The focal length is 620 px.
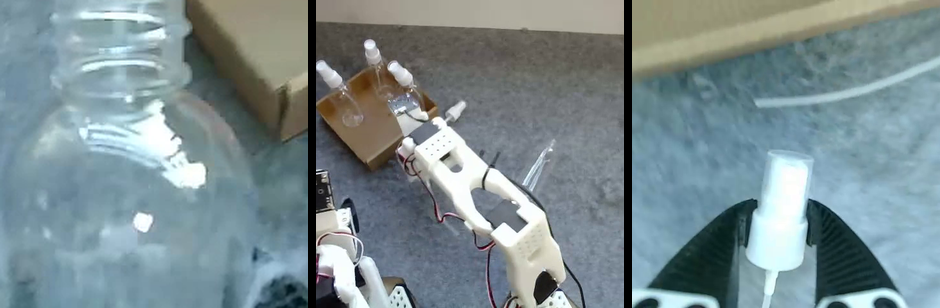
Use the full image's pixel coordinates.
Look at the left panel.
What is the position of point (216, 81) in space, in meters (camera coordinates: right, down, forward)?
(0.025, -0.029, 0.259)

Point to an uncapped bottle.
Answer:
[124,209]

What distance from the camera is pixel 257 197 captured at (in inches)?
9.38

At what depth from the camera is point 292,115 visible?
234mm

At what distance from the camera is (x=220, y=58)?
10.20 inches

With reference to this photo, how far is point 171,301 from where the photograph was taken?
106mm

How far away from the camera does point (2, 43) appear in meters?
0.277

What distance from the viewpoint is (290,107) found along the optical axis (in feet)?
0.758

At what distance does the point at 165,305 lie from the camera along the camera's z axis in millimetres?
106

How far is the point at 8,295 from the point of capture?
10.8 centimetres
